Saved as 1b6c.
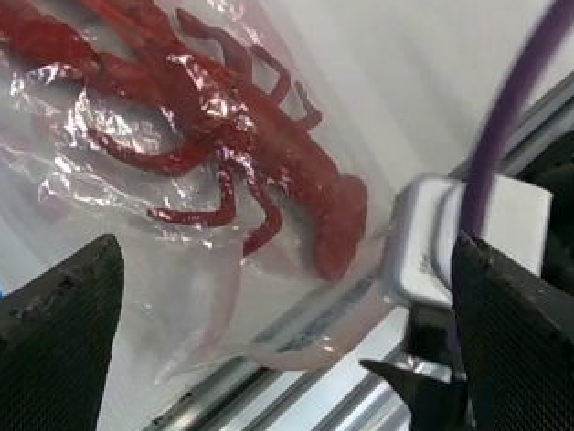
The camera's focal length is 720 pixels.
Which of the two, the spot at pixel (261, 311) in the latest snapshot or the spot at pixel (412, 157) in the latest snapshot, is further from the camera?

The spot at pixel (412, 157) in the latest snapshot

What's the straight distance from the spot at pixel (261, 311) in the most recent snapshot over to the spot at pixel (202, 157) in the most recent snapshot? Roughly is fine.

Roughly 0.10m

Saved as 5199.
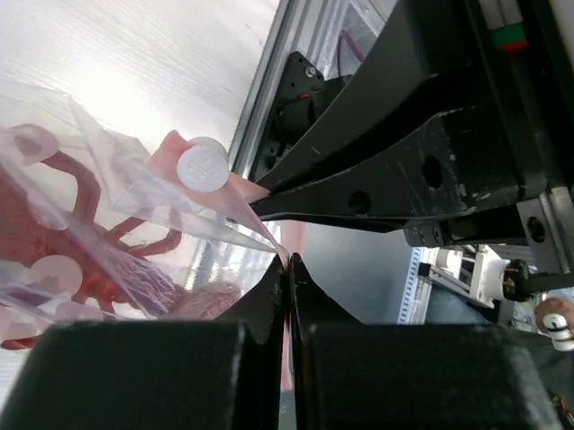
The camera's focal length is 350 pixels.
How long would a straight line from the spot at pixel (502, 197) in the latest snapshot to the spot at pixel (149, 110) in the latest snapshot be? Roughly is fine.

Roughly 0.36m

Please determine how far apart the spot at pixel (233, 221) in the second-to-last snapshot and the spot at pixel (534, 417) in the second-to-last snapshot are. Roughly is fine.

Roughly 0.36m

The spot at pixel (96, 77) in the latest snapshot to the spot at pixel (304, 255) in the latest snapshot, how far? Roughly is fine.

Roughly 0.34m

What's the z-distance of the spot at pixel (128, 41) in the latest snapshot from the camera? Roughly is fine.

Roughly 0.34m

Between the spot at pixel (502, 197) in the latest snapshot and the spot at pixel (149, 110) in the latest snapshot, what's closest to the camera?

The spot at pixel (502, 197) in the latest snapshot

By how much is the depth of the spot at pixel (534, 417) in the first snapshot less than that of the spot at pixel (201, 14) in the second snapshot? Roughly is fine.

0.30m

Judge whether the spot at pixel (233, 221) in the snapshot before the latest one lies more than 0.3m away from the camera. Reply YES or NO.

YES

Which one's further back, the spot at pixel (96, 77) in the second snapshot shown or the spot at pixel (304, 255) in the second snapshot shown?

The spot at pixel (304, 255) in the second snapshot shown

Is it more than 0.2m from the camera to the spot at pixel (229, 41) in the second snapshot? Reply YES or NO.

YES

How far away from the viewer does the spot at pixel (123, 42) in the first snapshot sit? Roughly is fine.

Roughly 0.43m

